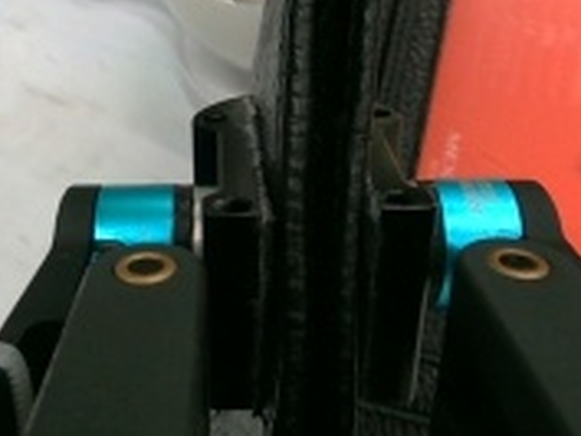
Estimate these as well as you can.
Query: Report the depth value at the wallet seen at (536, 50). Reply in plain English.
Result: Measured from the camera, the wallet seen at (536, 50) is 16.5 centimeters away.
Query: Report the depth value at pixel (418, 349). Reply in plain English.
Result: Measured from the camera, pixel (418, 349) is 9.4 centimeters away.
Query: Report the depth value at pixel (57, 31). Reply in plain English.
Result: Measured from the camera, pixel (57, 31) is 34.6 centimeters away.
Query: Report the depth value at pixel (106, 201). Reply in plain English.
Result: Measured from the camera, pixel (106, 201) is 9.2 centimeters away.
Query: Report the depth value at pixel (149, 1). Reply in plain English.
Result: Measured from the camera, pixel (149, 1) is 34.8 centimeters away.
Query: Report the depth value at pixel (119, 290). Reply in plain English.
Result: Measured from the camera, pixel (119, 290) is 7.2 centimeters away.
